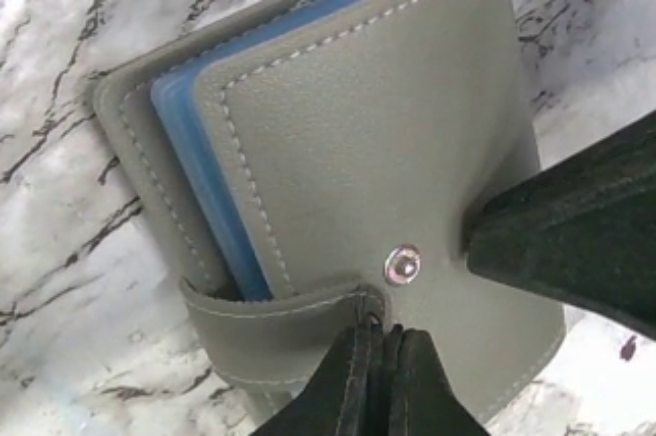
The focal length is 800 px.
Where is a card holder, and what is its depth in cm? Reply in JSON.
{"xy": [310, 145], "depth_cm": 13.6}
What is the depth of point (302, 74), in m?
0.130
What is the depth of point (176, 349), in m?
0.166
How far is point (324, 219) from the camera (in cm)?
14.3
